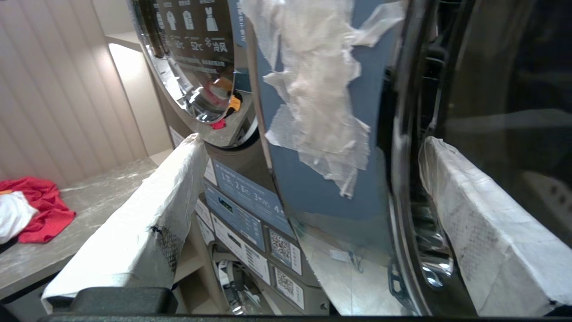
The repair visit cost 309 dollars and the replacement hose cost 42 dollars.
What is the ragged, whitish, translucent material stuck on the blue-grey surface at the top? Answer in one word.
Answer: Tape
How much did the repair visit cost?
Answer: The repair visit cost 309 dollars.
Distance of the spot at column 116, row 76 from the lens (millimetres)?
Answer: 1319 mm.
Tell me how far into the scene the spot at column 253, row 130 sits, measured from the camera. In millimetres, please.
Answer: 511 mm.
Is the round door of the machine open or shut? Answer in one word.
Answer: Open
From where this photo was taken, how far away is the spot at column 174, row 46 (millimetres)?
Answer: 623 mm.
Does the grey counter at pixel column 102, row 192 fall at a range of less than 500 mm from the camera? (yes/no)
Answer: No.
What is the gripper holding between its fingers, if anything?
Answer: Nothing, it looks empty
